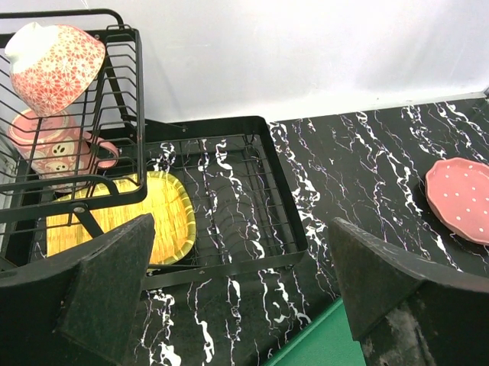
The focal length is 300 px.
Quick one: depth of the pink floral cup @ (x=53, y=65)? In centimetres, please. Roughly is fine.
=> The pink floral cup @ (x=53, y=65) sits about 31 cm away.
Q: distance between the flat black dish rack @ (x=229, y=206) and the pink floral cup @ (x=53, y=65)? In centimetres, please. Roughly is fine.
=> Estimated: 33 cm.
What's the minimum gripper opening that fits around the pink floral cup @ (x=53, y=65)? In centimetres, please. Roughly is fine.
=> It's about 10 cm across.
